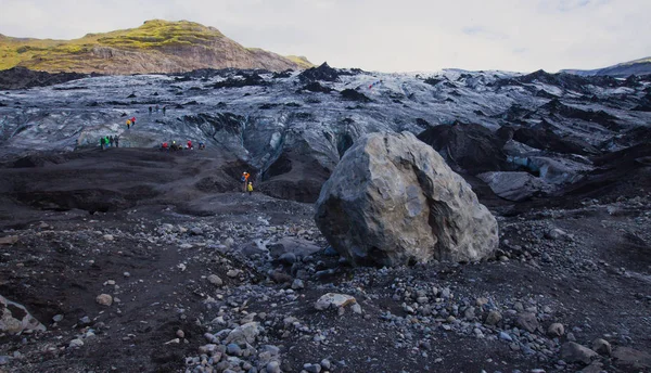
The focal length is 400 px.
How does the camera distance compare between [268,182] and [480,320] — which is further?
[268,182]

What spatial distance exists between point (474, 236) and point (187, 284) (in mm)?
7143

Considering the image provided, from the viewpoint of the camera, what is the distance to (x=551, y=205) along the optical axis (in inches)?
810

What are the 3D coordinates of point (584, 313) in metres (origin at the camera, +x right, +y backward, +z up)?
(4.91, -7.68, -2.42)

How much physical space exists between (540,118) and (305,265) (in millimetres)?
49092

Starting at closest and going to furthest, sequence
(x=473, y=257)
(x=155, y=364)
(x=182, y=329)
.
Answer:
(x=155, y=364) → (x=182, y=329) → (x=473, y=257)

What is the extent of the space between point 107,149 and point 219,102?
2342cm

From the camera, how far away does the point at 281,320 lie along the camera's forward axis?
7055 mm

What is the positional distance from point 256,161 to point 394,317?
32.1 m

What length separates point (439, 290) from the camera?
26.5 feet

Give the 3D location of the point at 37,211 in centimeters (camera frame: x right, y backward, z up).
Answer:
(-1202, -1689, -106)

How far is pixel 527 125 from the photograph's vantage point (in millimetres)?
47938

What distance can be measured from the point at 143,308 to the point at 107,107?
4370cm

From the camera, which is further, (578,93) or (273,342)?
(578,93)

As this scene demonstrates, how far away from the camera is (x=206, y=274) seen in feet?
31.0

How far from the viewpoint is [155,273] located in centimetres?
912

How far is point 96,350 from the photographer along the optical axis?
585 centimetres

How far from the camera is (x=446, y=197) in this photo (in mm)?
10125

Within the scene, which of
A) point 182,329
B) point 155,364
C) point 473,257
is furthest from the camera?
point 473,257

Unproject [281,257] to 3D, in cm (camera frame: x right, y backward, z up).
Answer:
(-122, -1123, -197)

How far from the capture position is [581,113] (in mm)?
50500

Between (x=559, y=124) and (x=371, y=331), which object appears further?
(x=559, y=124)

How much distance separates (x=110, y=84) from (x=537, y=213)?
227ft
